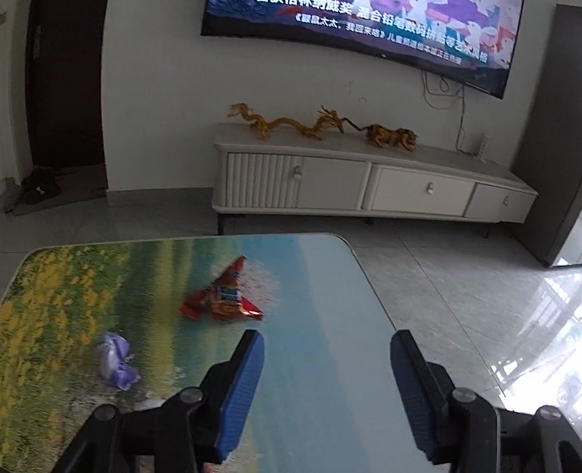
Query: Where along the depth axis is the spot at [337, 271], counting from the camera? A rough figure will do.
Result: 45 cm
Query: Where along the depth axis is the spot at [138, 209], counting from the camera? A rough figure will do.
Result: 142 cm
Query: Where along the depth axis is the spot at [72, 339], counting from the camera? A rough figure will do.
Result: 29 cm
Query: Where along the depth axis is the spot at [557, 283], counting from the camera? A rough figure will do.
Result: 129 cm
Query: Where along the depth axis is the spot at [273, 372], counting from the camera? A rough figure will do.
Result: 30 cm
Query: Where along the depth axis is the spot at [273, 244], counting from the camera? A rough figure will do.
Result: 49 cm
